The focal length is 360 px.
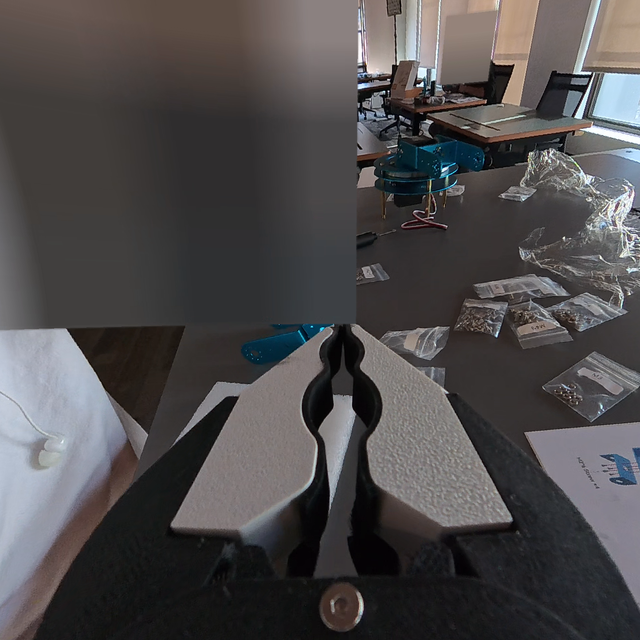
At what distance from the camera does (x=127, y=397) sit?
6.402ft

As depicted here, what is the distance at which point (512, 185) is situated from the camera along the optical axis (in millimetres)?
619

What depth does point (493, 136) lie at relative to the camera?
94.75 inches

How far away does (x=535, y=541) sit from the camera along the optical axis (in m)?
0.055

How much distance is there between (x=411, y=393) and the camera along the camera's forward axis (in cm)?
9.2

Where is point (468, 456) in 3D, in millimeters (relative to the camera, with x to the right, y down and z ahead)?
(33, 30, 73)

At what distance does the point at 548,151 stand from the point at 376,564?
651 millimetres

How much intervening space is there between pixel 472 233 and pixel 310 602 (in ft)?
1.674

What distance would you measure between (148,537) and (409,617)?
46 millimetres

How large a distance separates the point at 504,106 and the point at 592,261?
3.746 meters

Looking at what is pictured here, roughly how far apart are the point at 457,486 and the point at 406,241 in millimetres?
458

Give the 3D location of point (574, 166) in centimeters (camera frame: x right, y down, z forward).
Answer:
(41.4, -24.3, 57.6)

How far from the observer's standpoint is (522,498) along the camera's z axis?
0.063 m

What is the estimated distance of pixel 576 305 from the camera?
1.063 ft

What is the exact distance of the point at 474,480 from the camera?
0.067 meters

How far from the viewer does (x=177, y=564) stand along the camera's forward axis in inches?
2.24

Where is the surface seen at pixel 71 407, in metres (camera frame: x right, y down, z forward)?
(-0.165, 0.061, 0.249)

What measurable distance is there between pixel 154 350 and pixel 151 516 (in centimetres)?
242.2
